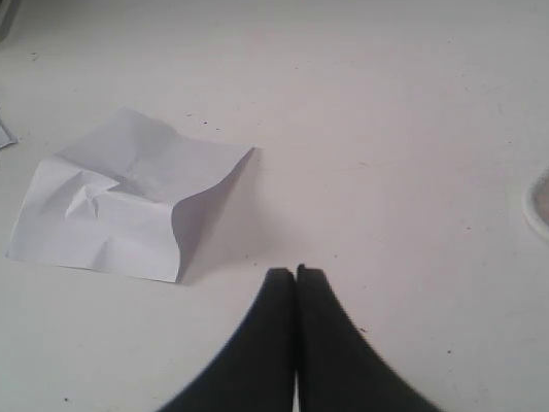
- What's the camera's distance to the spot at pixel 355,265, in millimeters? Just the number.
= 285
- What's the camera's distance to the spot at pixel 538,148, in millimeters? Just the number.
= 341
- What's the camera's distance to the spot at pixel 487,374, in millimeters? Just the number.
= 242
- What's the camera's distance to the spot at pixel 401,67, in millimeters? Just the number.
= 416
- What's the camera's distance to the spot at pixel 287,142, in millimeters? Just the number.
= 356
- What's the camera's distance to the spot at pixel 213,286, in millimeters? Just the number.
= 280
